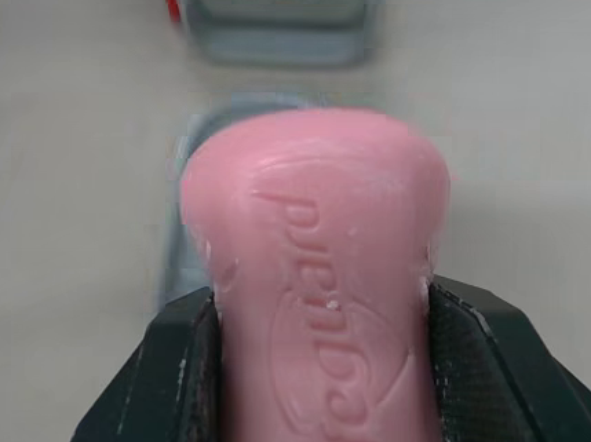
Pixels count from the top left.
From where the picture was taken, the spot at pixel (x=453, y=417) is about 75 mm away.
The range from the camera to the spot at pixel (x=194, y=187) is 88 mm.
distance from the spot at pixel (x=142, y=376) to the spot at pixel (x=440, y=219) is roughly 53 mm
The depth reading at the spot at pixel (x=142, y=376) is 64 mm.
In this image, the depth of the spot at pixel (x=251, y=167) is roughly 83 mm.
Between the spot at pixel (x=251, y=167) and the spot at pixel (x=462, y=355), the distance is 40 mm.
